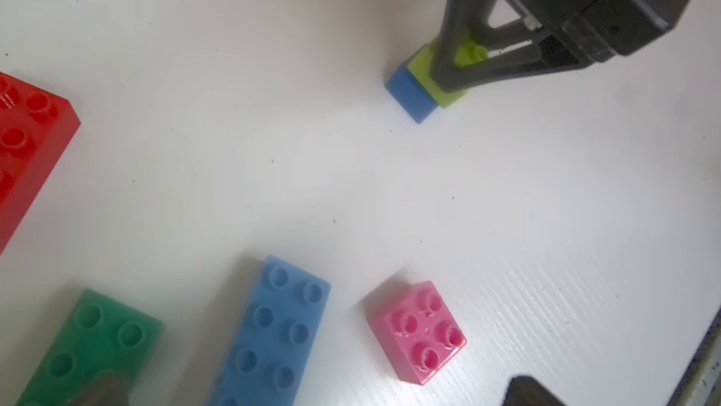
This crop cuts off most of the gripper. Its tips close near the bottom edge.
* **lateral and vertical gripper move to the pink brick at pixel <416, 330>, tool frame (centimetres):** 4.5 to the right / 4.7 down
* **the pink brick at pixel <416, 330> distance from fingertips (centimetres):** 9.1
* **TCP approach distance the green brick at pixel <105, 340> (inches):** 1.4
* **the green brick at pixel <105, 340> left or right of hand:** left
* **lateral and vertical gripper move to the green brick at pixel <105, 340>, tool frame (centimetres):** 7.6 to the left / 2.4 down
